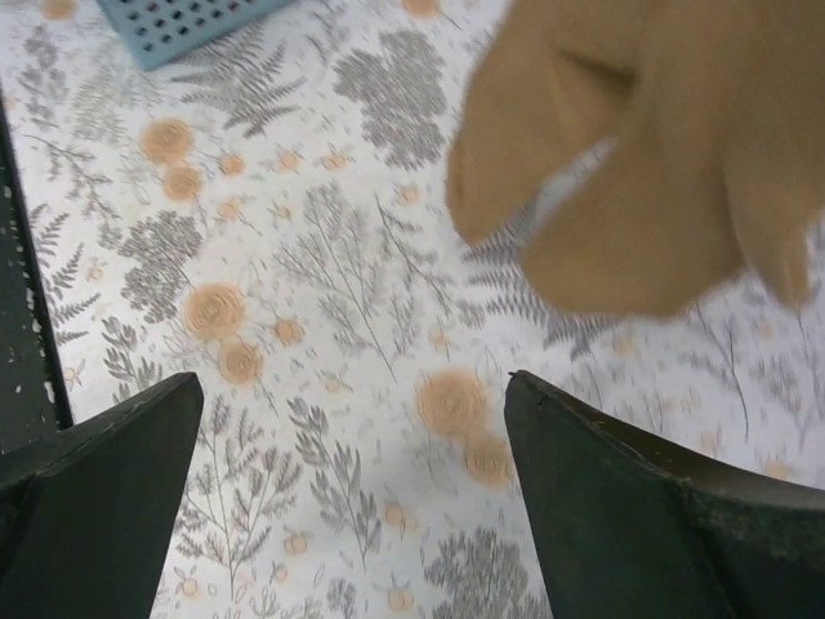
Q1. For the light blue basket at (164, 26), what's the left/right correction for the gripper? Don't use digits.
A1. left: six inches

Q2. How much more must the gripper move forward for its fingers to be level with the light blue basket? Don't use digits.
A2. fourteen inches

